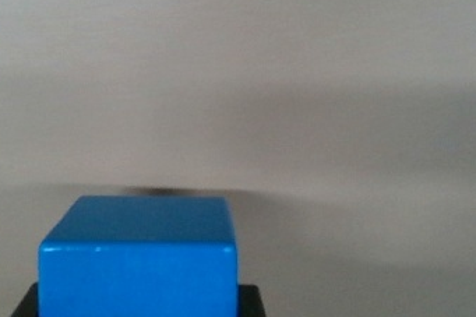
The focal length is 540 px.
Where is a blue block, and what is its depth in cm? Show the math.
Location: (138, 289)
Endpoints: (39, 313), (236, 313)
Apparent size = 236 - 39 = 197 px
Real size ≈ 4.8 cm
Distance from the camera = focal length * real size / apparent size = 540 * 4.8 / 197 = 13.2 cm
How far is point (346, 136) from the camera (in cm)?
18.7
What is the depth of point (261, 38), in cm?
18.6
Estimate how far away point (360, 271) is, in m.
0.192
